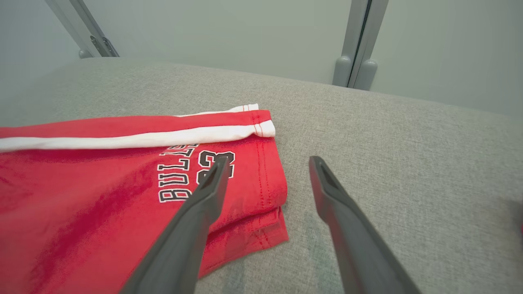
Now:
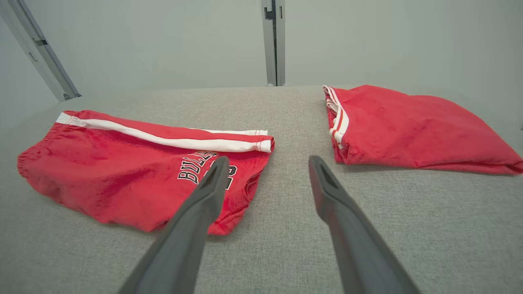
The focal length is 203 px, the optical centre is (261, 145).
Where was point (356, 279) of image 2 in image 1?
on the gripper
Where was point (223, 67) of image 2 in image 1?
[279, 24]
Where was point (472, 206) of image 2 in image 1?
out of view
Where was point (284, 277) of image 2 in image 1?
out of view
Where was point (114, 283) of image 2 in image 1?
out of view
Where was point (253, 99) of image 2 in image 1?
[336, 149]
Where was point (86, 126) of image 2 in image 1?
out of view
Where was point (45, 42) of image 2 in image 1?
out of view
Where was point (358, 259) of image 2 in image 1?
on the gripper
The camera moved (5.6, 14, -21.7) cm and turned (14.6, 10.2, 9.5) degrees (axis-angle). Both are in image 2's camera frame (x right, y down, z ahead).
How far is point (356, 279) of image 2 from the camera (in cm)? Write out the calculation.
Same point in image 1: it moves with the camera, so can't triangulate
Estimated depth ~ 5.7 cm
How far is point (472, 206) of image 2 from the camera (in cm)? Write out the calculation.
Same point in image 1: out of view, so can't triangulate
Estimated depth ~ 19.6 cm
